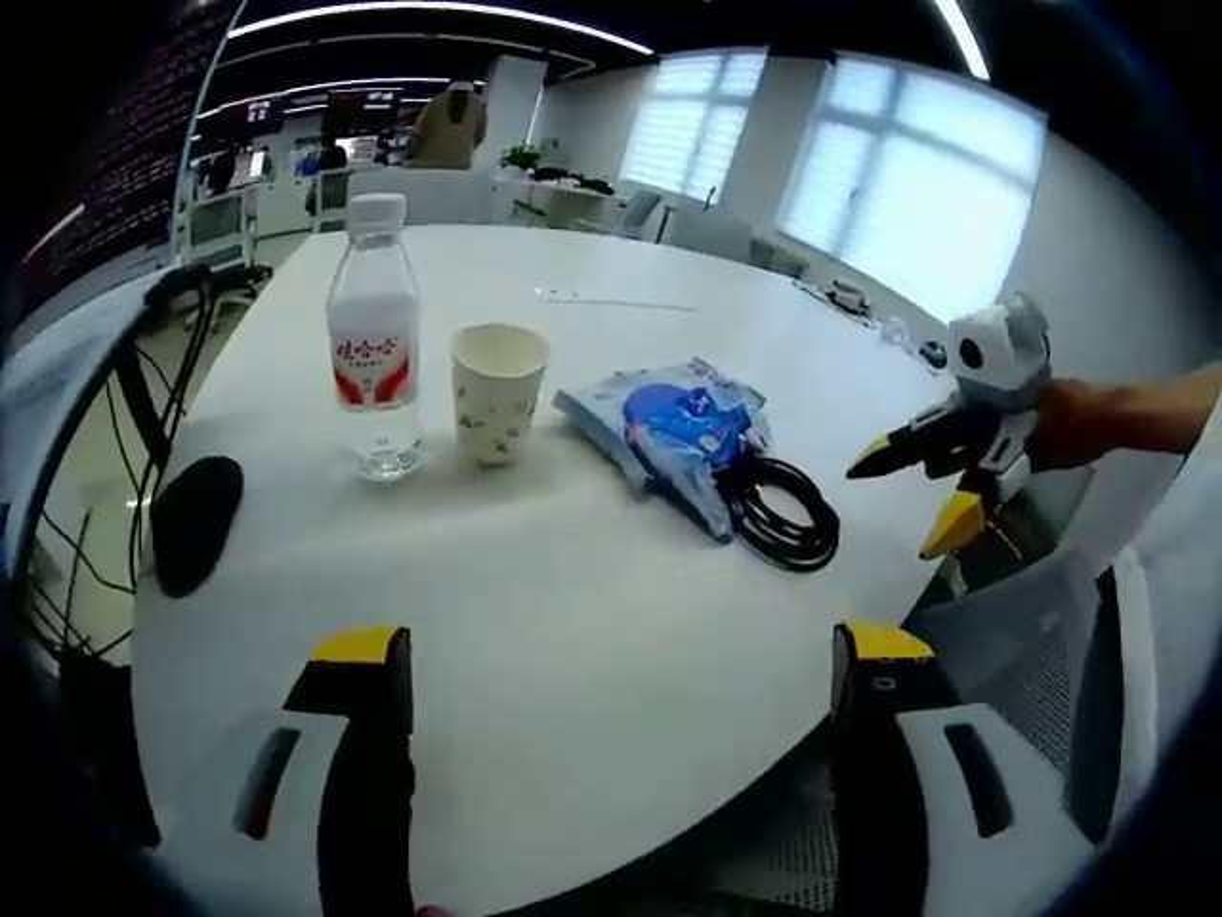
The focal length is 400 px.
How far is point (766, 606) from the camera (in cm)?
23.6
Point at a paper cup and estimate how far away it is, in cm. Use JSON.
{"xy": [499, 392], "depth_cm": 22.3}
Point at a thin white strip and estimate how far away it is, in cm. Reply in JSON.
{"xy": [615, 298], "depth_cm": 61.6}
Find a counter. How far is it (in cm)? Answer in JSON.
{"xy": [573, 614], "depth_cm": 20.2}
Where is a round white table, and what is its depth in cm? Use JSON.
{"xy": [573, 574], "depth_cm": 22.2}
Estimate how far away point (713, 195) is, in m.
2.973
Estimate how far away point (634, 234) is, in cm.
254.4
